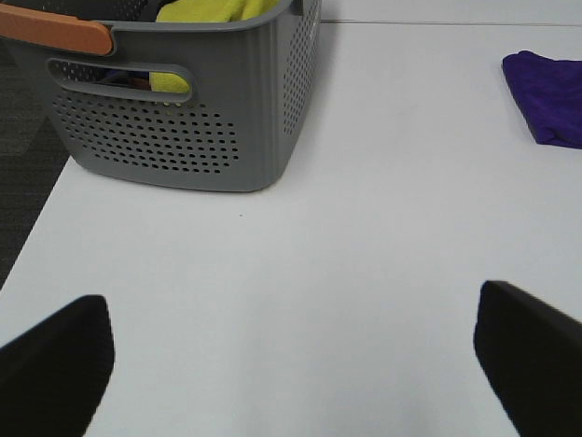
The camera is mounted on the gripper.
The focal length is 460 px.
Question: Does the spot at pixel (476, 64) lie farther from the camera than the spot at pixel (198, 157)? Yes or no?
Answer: yes

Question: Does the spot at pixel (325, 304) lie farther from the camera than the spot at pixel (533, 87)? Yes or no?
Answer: no

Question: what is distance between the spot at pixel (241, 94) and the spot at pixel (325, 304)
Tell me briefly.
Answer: About 18.1 centimetres, straight-line.

